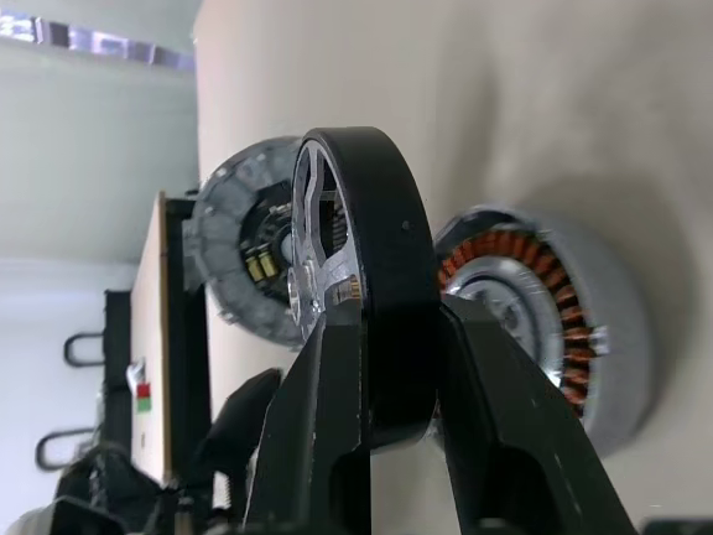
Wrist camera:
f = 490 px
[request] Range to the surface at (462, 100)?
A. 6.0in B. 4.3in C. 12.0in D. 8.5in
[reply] D
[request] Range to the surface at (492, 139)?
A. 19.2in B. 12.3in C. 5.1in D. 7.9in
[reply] D
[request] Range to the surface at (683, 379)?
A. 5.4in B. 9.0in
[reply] A
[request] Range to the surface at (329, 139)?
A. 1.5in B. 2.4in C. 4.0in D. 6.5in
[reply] C
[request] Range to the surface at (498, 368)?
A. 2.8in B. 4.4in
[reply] A
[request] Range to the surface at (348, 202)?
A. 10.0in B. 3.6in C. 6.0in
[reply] B
